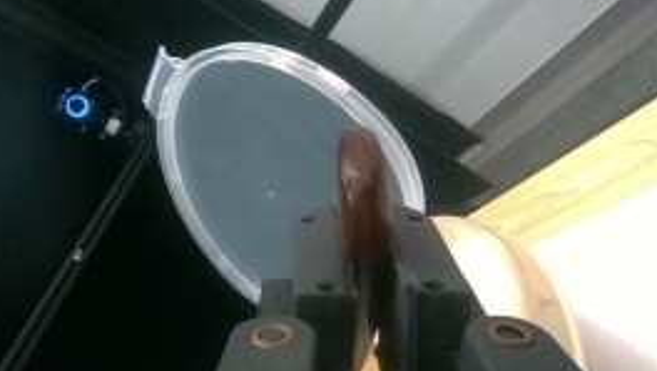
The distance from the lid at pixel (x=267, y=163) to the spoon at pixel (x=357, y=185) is 0.5 feet.
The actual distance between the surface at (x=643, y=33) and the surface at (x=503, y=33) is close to 1.2 feet.
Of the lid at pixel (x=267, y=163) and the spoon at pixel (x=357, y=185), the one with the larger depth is the lid.
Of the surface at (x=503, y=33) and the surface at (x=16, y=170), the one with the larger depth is the surface at (x=503, y=33).
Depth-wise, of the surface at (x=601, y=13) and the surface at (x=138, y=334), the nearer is the surface at (x=138, y=334).
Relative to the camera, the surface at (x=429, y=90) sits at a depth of 6.4 feet.
